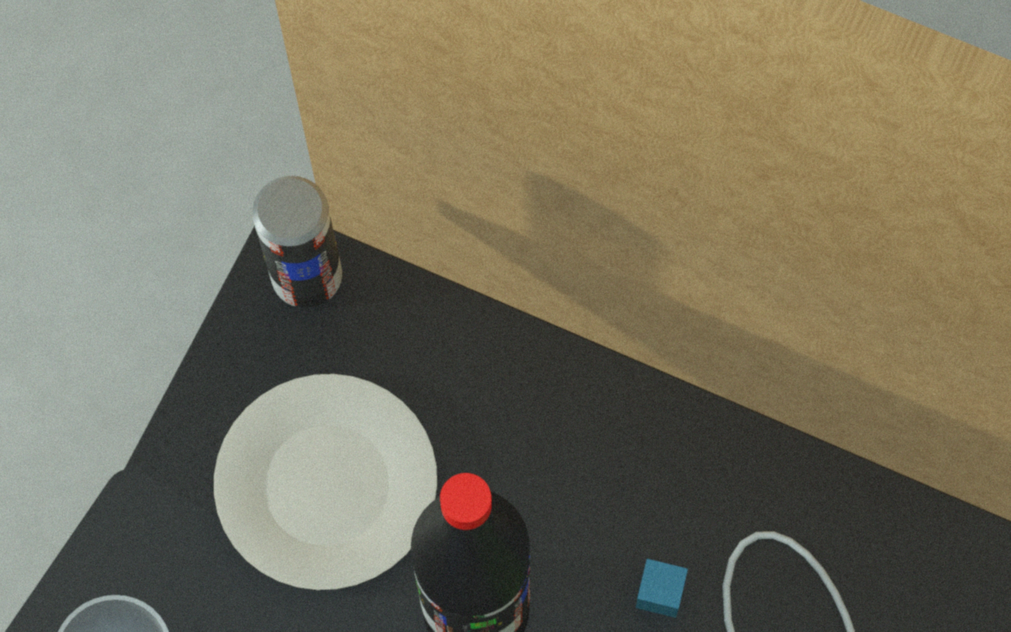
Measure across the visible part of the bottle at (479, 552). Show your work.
Physical size: about 7.5 cm
Edges: (411, 552), (529, 552)
Size in pixels = 529 - 411 = 118 px
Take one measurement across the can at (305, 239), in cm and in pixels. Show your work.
Physical size: about 5.1 cm
Edges: (262, 249), (334, 234)
Size in pixels = sqrt((334 - 262)^2 + (249 - 234)^2) = 74 px
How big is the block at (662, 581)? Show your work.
Physical size: about 3.5 cm
Edges: (655, 612), (667, 564)
Size in pixels = sqrt((667 - 655)^2 + (612 - 564)^2) = 49 px
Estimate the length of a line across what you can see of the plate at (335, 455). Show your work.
Physical size: about 16.0 cm
Edges: (275, 579), (371, 382)
Size in pixels = sqrt((371 - 275)^2 + (579 - 382)^2) = 219 px
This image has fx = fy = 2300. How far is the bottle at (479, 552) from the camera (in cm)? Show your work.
Distance = focal length * physical size / size in pixels = 2300 * 7.5 / 118 = 146.2 cm
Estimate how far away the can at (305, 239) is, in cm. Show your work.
Distance = focal length * physical size / size in pixels = 2300 * 5.1 / 74 = 158.5 cm
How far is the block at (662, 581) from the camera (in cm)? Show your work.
Distance = focal length * physical size / size in pixels = 2300 * 3.5 / 49 = 164.3 cm
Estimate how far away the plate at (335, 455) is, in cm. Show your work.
Distance = focal length * physical size / size in pixels = 2300 * 16.0 / 219 = 168.0 cm
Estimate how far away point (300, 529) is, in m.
1.65
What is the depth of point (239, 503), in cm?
165.3
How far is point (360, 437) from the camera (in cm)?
167.7
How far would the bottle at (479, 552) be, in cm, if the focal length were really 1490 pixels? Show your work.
Distance = focal length * physical size / size in pixels = 1490 * 7.5 / 118 = 94.7 cm
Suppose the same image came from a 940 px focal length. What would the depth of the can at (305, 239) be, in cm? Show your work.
Distance = focal length * physical size / size in pixels = 940 * 5.1 / 74 = 64.8 cm
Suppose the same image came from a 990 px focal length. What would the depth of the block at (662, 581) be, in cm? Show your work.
Distance = focal length * physical size / size in pixels = 990 * 3.5 / 49 = 70.7 cm
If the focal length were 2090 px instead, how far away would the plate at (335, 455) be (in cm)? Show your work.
Distance = focal length * physical size / size in pixels = 2090 * 16.0 / 219 = 152.7 cm
